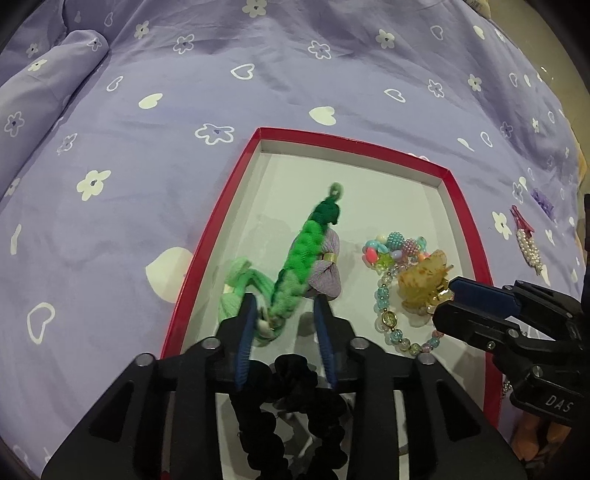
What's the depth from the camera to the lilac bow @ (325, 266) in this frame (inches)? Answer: Its depth is about 5.5in.
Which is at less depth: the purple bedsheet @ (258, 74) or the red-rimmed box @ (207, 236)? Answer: The red-rimmed box is in front.
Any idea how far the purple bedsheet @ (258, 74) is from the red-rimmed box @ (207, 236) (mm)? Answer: Close to 275mm.
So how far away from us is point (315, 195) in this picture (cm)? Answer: Somewhere near 18.9cm.
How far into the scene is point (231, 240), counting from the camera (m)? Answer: Close to 0.160m.
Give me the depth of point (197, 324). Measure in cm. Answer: Point (197, 324) sits about 12.4cm away.
